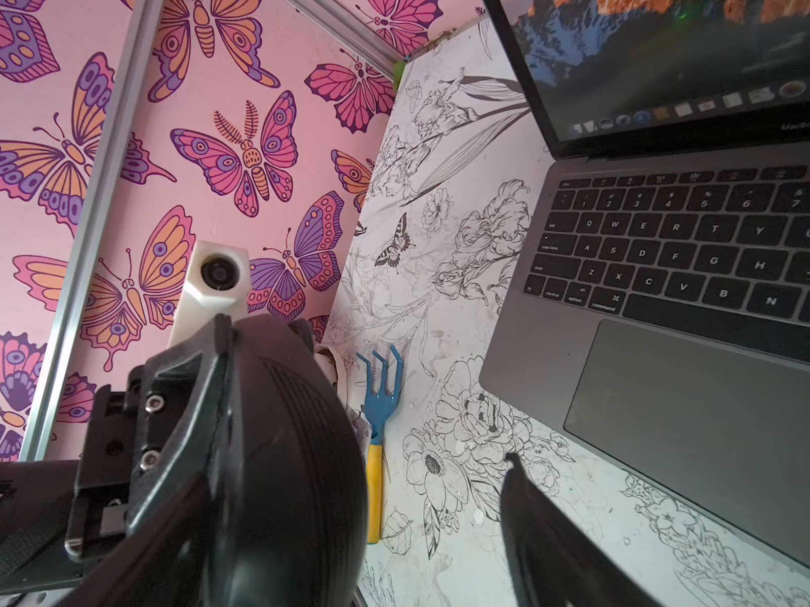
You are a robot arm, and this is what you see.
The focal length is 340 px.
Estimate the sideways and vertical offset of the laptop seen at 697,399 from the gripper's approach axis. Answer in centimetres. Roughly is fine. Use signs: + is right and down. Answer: [21, 6]
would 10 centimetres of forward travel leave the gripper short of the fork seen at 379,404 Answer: Yes.
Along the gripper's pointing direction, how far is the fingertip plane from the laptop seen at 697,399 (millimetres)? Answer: 98
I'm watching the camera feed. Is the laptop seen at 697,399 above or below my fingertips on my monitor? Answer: Above.
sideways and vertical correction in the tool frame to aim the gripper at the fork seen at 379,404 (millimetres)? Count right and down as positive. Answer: [29, 233]
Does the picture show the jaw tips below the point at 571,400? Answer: Yes.
